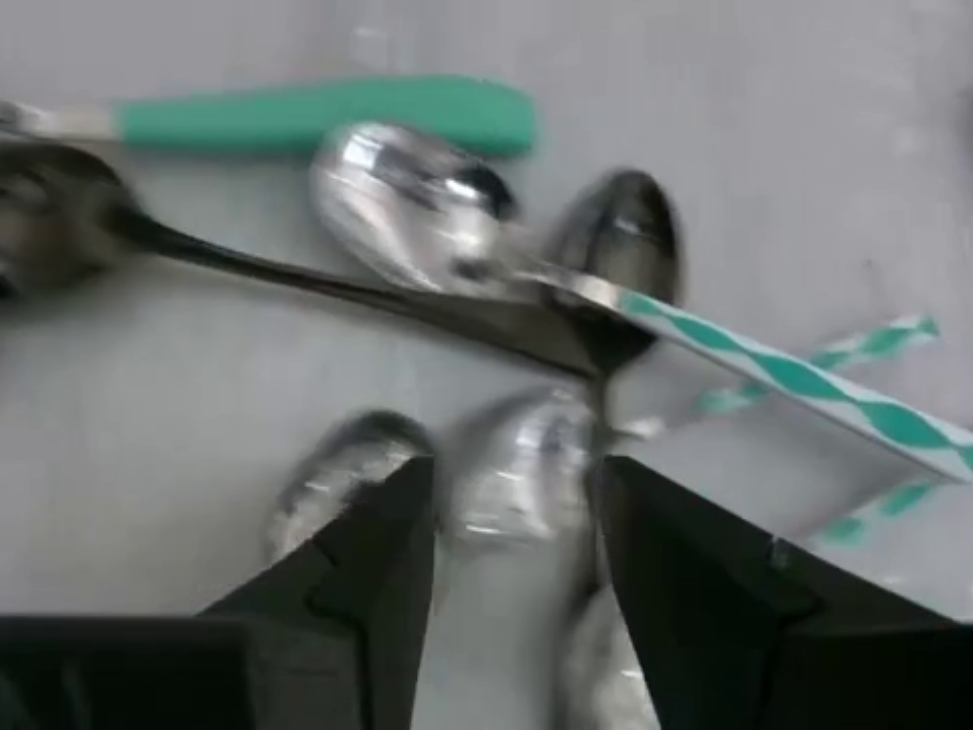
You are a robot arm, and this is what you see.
In which lateral direction, left or right, does the spoon at (25, 215) sit relative to the gripper?
Answer:
left
How far above or below the gripper's pointing line does the spoon at (25, 215) sit in the in-hand camera (centimeters)? A rough figure will do. Spell it out.
Answer:
four centimetres up
What's the approach-axis offset to the spoon at (25, 215) from the fingertips (centimeters)? A rough figure will do. Spell it out.
Answer:
four centimetres
